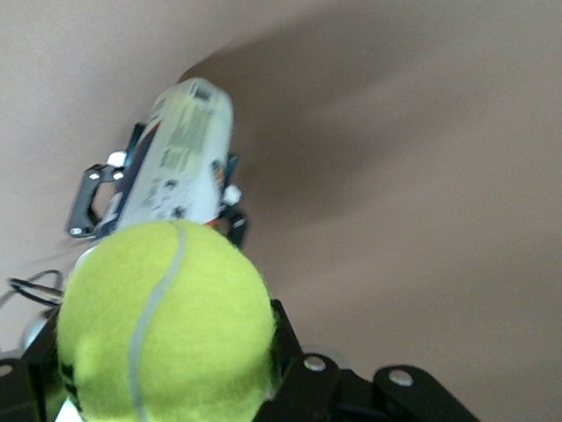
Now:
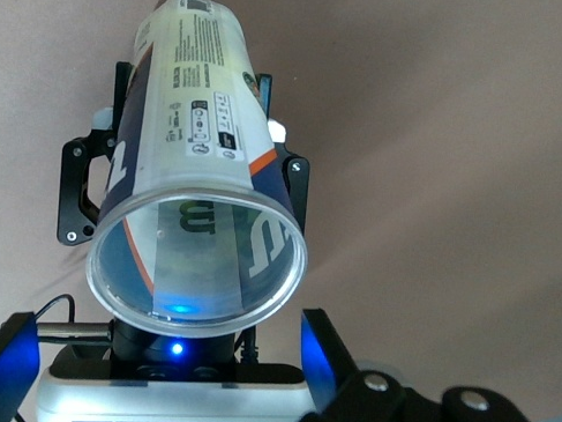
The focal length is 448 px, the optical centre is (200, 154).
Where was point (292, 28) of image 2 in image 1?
[271, 118]
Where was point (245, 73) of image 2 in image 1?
[213, 161]
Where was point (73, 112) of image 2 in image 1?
[97, 135]
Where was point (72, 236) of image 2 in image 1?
[75, 232]
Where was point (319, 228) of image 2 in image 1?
[265, 269]
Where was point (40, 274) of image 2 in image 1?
[39, 248]
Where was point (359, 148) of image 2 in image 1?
[306, 216]
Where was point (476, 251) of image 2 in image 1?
[387, 320]
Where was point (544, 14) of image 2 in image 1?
[456, 155]
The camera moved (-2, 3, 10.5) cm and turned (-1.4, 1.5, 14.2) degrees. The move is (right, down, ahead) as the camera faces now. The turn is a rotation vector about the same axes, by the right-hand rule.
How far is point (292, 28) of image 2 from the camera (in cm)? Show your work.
Same point in image 1: (271, 118)
Lens distortion: small
Without the rotation = (271, 118) rotated by (1.4, -1.5, -14.2) degrees = (247, 92)
Shift in y = 92 - 28 = 64 px
Pixels from centre = 92 - 154 = -62 px
Depth = (focal length * move down - pixels from centre * move ahead) / shift = (448 * 3 - (-62) * 10.5) / 64 = (1344 - (-651)) / 64 = 1995 / 64 = 31.2 cm
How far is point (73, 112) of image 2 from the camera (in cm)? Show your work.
Same point in image 1: (97, 135)
Lens distortion: small
Without the rotation = (97, 135) rotated by (1.4, -1.5, -14.2) degrees = (82, 151)
Shift in y = 151 - 112 = 39 px
Pixels from centre = 151 - 154 = -3 px
Depth = (focal length * move down - pixels from centre * move ahead) / shift = (448 * 3 - (-3) * 10.5) / 39 = (1344 - (-31.5)) / 39 = 1375.5 / 39 = 35.3 cm
